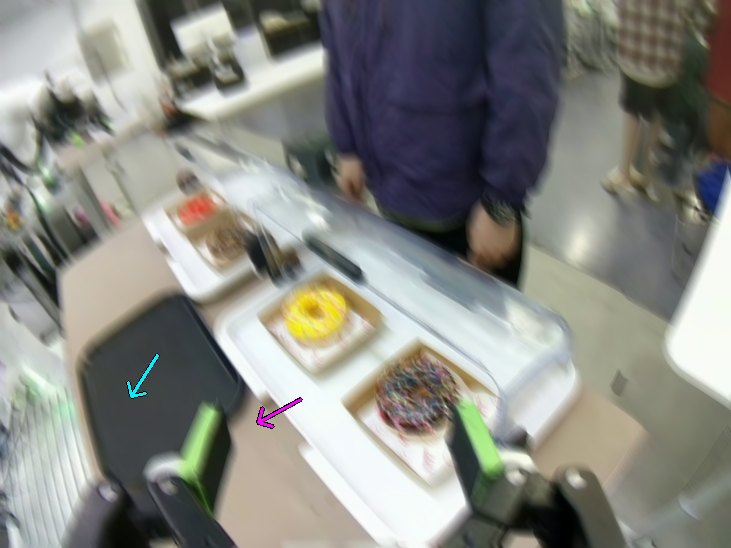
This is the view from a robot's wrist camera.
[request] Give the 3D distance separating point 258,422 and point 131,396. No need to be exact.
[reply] approximately 10 inches
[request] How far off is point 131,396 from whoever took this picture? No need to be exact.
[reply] approximately 23 inches
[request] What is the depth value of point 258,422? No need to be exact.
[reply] approximately 20 inches
